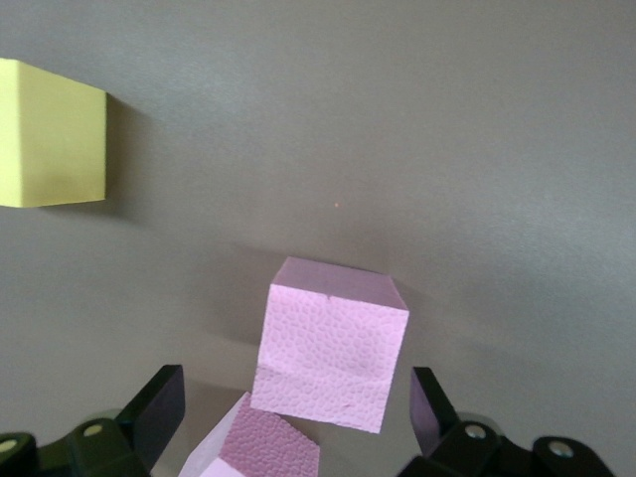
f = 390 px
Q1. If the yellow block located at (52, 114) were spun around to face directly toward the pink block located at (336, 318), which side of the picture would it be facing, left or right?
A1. right

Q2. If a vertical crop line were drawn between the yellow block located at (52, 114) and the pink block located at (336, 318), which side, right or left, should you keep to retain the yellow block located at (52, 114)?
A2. left

